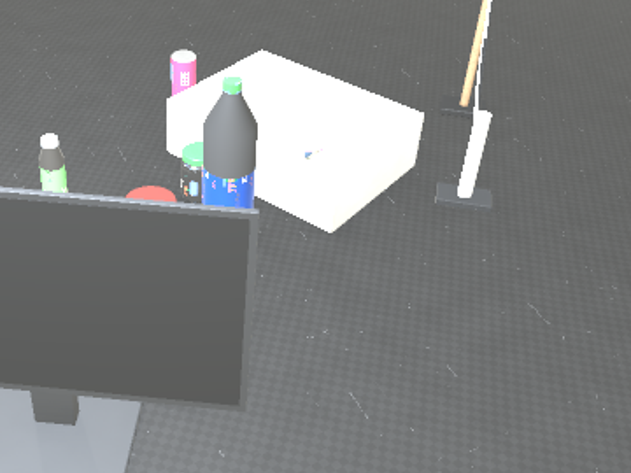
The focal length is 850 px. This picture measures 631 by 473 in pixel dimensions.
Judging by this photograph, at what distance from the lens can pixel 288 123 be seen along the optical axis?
167.7cm

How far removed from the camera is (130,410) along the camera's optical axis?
45.72 inches

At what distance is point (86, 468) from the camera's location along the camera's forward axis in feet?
3.55

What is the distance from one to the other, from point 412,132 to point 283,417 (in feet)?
2.26

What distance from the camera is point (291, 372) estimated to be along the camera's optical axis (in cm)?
126.2

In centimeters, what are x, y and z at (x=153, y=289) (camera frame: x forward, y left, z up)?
(96.3, 18.6, -6.1)

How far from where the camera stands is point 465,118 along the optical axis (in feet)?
6.26

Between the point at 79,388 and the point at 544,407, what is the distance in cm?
65.9

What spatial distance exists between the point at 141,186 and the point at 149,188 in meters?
0.02

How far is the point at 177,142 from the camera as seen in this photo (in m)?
1.67

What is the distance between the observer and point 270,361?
4.182 feet

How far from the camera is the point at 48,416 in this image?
3.679 ft

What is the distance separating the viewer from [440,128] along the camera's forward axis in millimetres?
1864

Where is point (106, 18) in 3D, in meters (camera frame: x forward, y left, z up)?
(2.168, 0.546, 0.570)

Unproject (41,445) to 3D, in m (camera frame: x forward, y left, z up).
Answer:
(1.100, 0.361, -0.276)

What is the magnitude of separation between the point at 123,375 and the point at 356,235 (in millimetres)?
604
